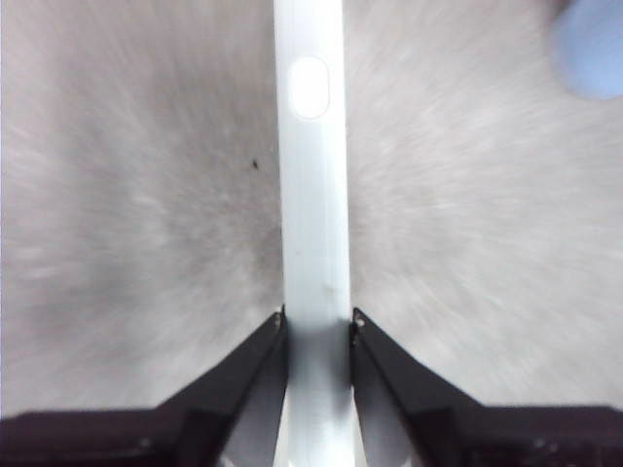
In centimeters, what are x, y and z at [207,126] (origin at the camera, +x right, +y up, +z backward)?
(-5.3, 5.1, -21.1)

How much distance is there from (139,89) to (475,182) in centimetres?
17.0

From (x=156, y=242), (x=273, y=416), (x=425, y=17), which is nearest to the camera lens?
(x=273, y=416)

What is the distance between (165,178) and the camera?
206mm

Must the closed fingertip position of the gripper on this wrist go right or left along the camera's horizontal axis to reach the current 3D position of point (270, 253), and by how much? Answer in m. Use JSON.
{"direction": "left", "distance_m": 0.023}

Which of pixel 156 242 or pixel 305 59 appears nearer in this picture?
pixel 305 59

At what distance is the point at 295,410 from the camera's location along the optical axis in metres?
0.118

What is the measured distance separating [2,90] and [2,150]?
2.8cm

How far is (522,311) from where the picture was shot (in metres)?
0.221

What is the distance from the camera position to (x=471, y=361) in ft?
0.706

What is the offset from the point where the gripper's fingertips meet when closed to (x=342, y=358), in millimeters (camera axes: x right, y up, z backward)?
(6, -6, 15)

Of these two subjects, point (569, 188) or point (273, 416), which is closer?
point (273, 416)

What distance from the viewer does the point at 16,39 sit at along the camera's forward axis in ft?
0.665

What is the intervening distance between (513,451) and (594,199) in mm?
222

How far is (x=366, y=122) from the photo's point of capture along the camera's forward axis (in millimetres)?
222

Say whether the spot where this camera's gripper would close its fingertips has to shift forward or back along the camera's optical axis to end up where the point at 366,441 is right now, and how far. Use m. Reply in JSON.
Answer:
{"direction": "back", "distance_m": 0.024}

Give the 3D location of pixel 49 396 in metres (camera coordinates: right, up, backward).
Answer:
(-0.115, -0.070, -0.190)

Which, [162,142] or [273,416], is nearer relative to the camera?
[273,416]

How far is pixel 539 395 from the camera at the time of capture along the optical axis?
21.8 centimetres

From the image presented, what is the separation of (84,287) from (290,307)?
0.124m

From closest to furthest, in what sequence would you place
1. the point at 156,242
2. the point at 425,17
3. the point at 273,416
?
the point at 273,416
the point at 156,242
the point at 425,17

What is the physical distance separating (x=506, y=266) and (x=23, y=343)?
0.740 ft

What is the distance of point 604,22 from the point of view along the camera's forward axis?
207 mm

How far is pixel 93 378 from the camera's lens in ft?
0.633

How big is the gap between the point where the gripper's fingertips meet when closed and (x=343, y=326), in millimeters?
16

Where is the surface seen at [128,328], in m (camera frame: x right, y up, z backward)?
(-0.084, -0.042, -0.197)

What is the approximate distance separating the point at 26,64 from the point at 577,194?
0.907ft
